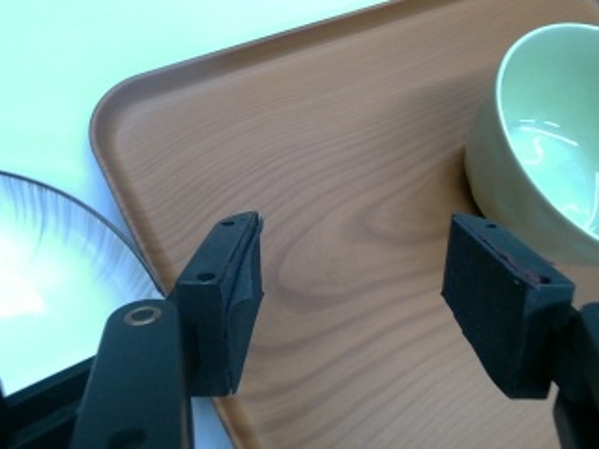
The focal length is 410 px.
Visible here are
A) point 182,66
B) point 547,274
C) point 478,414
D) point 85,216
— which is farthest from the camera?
point 182,66

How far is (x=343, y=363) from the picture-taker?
0.182 meters

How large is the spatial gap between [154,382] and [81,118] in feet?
0.601

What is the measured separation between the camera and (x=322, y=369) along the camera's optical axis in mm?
180

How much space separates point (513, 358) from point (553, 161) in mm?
198

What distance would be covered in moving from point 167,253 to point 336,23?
0.548 ft

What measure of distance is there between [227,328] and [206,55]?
181mm

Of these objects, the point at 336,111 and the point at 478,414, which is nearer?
the point at 478,414

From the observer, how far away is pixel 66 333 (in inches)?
6.49

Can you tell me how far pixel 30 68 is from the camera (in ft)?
0.669

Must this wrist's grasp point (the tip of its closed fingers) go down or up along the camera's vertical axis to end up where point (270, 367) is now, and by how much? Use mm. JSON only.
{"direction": "down", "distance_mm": 54}

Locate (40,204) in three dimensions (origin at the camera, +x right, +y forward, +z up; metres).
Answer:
(-0.102, 0.163, 0.008)

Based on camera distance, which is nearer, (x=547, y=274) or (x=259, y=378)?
(x=547, y=274)

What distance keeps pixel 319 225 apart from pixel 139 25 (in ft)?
0.487

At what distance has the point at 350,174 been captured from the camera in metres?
0.216

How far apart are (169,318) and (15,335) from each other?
0.132 m

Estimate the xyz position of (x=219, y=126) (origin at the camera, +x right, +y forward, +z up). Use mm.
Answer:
(-41, 212, 51)

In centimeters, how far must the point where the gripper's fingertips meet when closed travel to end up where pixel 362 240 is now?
9.3

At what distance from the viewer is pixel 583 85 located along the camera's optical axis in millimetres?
215

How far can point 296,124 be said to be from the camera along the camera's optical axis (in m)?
0.221

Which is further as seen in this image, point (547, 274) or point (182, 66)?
point (182, 66)

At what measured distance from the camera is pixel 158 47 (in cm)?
22.2

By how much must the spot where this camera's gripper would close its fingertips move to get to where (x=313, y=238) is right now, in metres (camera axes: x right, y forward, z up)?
(-0.007, 0.087, 0.001)

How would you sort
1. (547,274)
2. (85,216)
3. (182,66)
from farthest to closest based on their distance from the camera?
(182,66) → (85,216) → (547,274)

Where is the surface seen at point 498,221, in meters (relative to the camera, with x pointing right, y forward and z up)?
(0.096, 0.191, 0.001)

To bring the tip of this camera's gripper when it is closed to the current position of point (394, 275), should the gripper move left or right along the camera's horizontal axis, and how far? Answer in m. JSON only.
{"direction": "right", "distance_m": 0.033}

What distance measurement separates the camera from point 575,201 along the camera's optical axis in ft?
0.739
